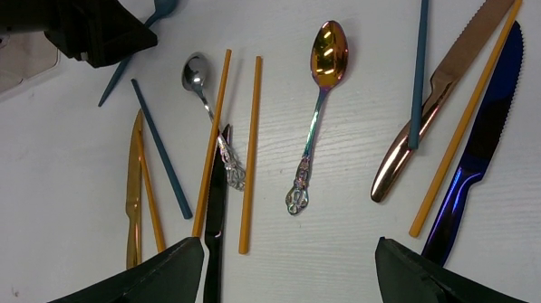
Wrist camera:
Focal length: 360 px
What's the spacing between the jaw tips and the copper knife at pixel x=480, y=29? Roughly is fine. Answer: 23 cm
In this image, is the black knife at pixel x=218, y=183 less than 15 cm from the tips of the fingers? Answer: no
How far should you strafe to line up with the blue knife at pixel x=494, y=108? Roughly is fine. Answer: right: 15 cm
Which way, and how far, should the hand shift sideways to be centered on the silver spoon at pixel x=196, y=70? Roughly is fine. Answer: left: 9 cm
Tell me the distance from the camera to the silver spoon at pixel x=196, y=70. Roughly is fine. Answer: 36 cm
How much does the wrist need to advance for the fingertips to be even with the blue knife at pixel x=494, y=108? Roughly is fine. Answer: 13 cm
